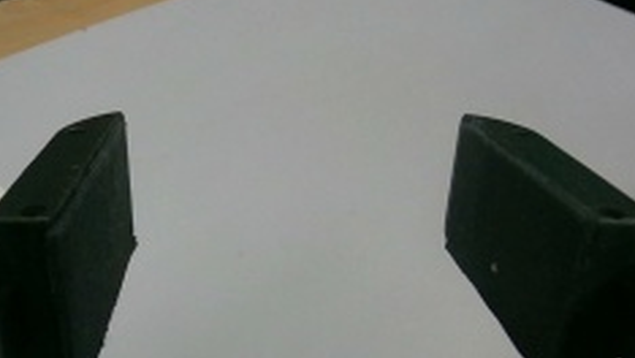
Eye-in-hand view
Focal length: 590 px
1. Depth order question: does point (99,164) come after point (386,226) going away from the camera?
no
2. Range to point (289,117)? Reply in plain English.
Somewhere near 36.9 centimeters.
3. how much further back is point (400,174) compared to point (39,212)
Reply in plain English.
Point (400,174) is 27.5 centimeters farther back.
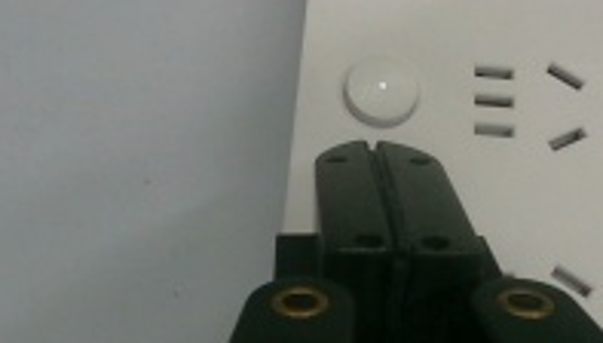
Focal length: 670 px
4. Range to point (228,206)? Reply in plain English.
Somewhere near 15.7 centimeters.
